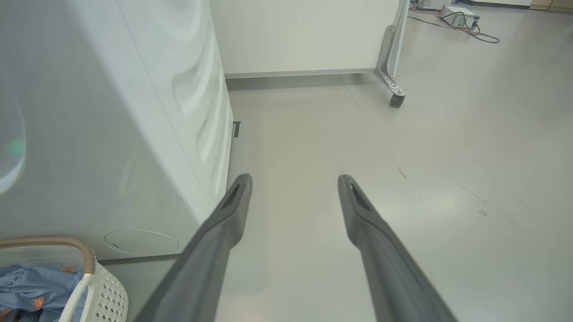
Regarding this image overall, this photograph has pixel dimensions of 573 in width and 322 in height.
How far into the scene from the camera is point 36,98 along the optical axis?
16.4 cm

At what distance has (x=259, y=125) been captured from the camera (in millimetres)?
717

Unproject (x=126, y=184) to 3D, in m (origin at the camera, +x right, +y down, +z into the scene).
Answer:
(-0.178, 0.028, 0.245)

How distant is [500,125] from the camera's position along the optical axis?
0.72 meters

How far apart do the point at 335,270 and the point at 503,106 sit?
3.060 feet

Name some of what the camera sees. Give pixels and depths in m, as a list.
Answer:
- castor (396,99): 0.775 m
- box (461,15): 1.519 m
- basket (102,290): 0.289 m
- white washing machine (111,134): 0.197 m

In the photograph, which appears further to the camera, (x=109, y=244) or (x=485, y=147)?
(x=485, y=147)

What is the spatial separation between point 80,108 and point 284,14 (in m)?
0.67

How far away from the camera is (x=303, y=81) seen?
3.079ft

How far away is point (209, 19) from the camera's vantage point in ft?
1.52

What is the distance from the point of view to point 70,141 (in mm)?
196

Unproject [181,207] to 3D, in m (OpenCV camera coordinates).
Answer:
(-0.137, 0.065, 0.291)

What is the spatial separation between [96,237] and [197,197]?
165 millimetres

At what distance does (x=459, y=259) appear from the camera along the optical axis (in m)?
0.41

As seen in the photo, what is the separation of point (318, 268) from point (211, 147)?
298mm

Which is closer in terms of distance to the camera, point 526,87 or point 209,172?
point 209,172

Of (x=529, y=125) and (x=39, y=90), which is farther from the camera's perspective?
(x=529, y=125)

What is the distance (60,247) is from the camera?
0.976 feet
